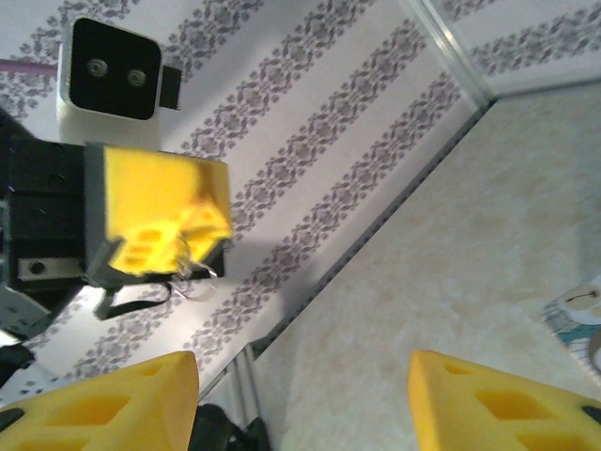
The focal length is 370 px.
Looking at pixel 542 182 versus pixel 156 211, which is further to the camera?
pixel 542 182

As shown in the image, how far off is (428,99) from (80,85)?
0.743 m

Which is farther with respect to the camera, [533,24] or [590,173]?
[533,24]

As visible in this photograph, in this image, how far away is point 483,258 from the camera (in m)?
0.482

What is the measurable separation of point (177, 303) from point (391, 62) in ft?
2.110

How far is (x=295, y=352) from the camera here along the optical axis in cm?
64.2

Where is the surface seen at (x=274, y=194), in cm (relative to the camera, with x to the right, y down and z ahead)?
(-5.2, -6.9, 73.8)

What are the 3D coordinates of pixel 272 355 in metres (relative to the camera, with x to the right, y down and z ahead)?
(-0.052, 0.235, 0.688)

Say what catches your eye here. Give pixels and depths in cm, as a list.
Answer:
- padlock [167, 211]: 12.8 cm

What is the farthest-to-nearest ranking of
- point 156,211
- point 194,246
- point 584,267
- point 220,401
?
point 220,401, point 584,267, point 194,246, point 156,211

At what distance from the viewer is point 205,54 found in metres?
0.649

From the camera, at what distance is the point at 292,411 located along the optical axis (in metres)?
0.543

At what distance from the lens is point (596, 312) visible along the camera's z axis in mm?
268

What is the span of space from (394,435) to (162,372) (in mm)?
398

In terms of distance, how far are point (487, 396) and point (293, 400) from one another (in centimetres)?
53.9

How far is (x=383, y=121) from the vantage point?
76.4 centimetres

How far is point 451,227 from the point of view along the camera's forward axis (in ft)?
1.878

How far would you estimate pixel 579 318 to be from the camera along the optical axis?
0.274 meters
